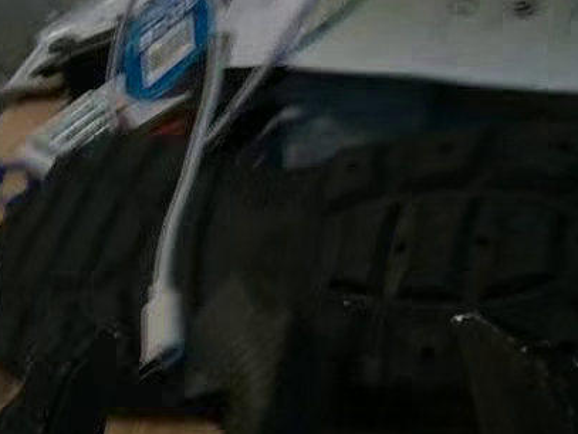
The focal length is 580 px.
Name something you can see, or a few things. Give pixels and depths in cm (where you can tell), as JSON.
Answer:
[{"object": "plug", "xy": [166, 314]}, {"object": "black tyre", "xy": [457, 278], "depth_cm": 15.1}]

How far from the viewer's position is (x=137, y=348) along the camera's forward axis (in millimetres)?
176

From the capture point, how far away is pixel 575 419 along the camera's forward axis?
0.240ft

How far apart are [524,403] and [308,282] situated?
92 millimetres

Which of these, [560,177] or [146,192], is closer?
[560,177]

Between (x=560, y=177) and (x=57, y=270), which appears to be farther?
(x=57, y=270)

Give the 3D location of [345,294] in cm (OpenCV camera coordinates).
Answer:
(1.6, 2.2, 16.4)

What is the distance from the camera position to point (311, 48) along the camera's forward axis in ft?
0.679

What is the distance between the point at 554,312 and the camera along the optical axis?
5.40 inches

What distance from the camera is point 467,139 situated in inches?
6.94

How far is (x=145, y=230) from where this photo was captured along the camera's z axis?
0.724 ft

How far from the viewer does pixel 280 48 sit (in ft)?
0.697

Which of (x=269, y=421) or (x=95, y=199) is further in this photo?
(x=95, y=199)

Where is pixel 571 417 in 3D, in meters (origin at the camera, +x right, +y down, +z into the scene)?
(0.035, 0.025, 0.074)

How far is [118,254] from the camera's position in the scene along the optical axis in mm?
216

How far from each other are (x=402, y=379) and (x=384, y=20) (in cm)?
11.8

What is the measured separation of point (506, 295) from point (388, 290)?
30 millimetres

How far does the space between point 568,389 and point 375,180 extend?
0.370 feet
